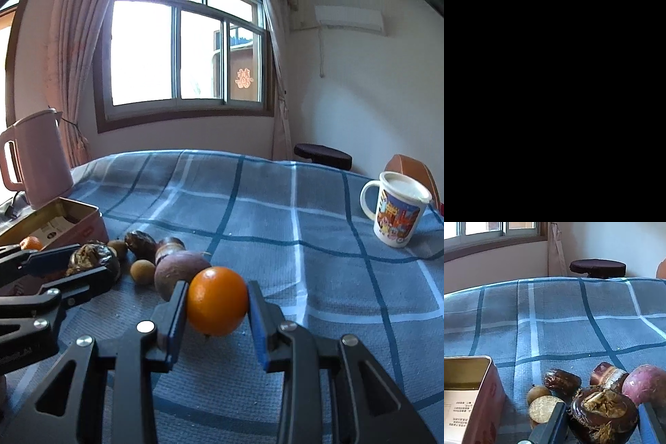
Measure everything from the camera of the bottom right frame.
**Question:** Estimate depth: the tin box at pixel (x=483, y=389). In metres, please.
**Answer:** about 0.159 metres

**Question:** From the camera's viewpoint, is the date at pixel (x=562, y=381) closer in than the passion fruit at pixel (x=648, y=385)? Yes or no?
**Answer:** no

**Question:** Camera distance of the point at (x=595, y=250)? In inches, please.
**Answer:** about 95.2 inches

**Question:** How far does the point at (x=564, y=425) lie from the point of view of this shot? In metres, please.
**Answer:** about 0.101 metres

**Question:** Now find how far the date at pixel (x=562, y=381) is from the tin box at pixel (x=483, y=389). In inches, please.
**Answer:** about 3.0 inches

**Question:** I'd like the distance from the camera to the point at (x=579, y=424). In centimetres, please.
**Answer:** about 10.1 centimetres

